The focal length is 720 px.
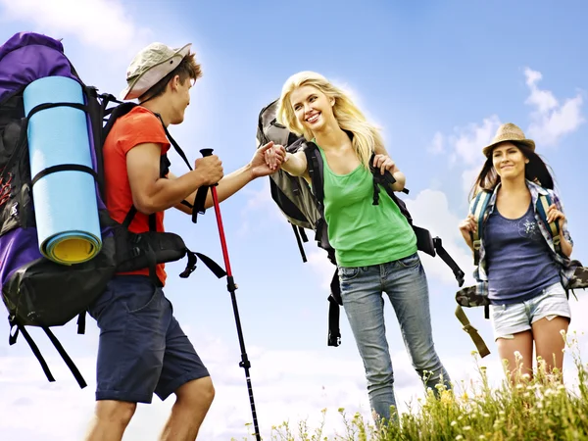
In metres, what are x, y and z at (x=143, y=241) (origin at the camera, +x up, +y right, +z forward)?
(-0.15, -1.10, 5.31)

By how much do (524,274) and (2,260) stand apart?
5.29 meters

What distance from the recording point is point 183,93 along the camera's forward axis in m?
6.01

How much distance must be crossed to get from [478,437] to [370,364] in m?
2.03

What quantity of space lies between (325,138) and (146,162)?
8.31 feet

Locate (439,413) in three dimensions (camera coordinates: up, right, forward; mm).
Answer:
(-1457, 1101, 5469)

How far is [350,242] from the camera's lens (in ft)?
22.2

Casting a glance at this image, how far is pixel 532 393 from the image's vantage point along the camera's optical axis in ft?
17.4

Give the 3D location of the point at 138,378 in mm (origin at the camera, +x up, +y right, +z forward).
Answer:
(-1102, -1082, 5035)

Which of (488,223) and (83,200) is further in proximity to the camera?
(488,223)

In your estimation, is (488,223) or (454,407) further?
(488,223)

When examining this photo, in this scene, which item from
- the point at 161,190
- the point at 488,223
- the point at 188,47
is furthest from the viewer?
the point at 488,223

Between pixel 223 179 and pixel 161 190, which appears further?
pixel 223 179

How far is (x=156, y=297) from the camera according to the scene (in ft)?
17.2

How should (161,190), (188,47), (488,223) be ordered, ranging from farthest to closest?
(488,223) > (188,47) > (161,190)

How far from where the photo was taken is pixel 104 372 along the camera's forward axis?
5023 millimetres

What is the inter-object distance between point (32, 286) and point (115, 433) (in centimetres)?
117

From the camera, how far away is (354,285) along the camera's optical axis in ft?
22.2

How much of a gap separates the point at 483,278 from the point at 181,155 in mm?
3973

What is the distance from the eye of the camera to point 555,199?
8.12 m

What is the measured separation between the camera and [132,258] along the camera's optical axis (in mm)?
5230

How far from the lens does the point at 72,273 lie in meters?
5.13

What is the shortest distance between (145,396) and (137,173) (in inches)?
61.9
